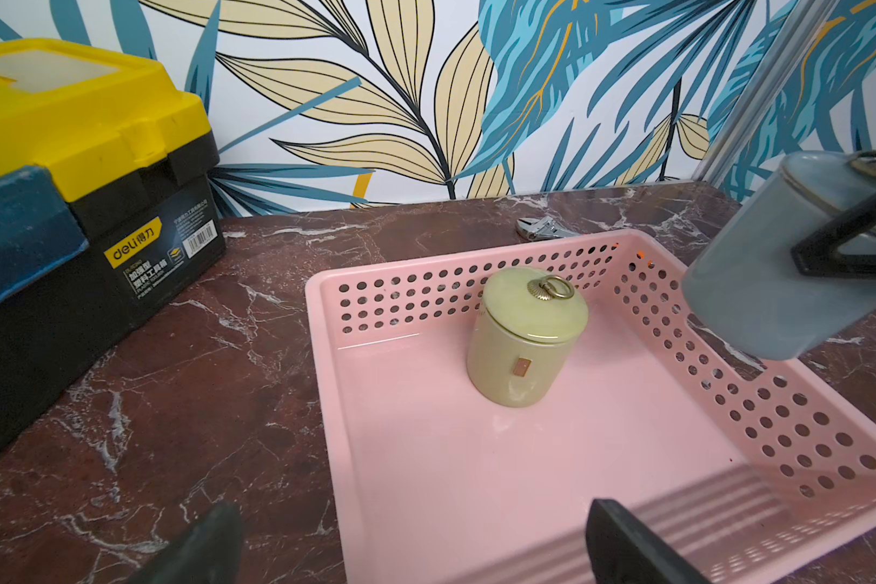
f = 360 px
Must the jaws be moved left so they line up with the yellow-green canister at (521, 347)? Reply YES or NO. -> NO
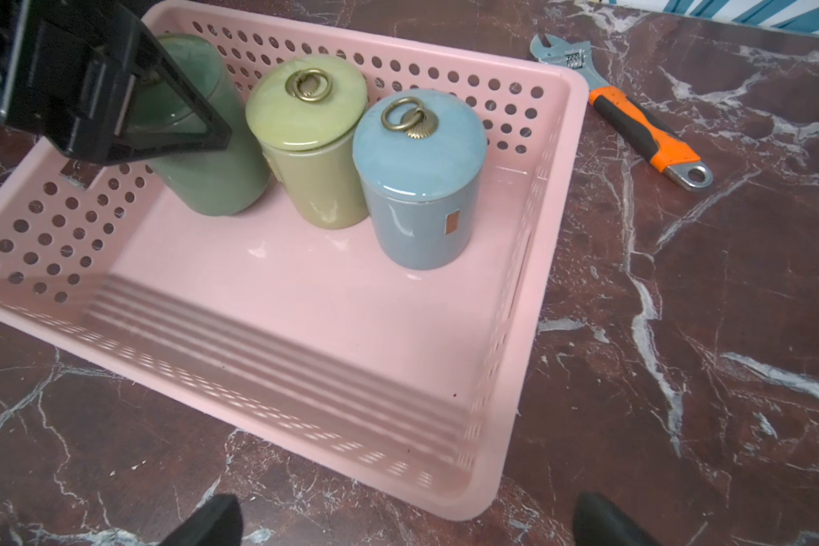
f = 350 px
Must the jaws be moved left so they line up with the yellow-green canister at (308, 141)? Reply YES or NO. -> YES
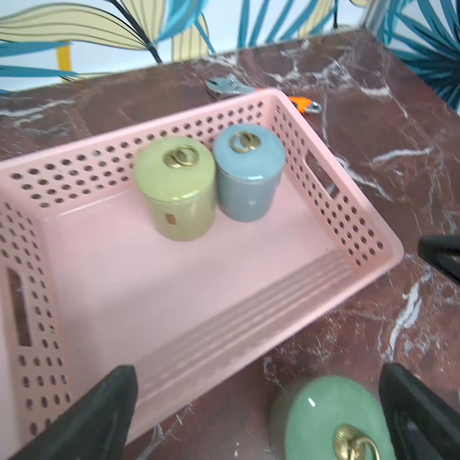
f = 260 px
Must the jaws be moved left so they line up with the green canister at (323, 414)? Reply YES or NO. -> NO
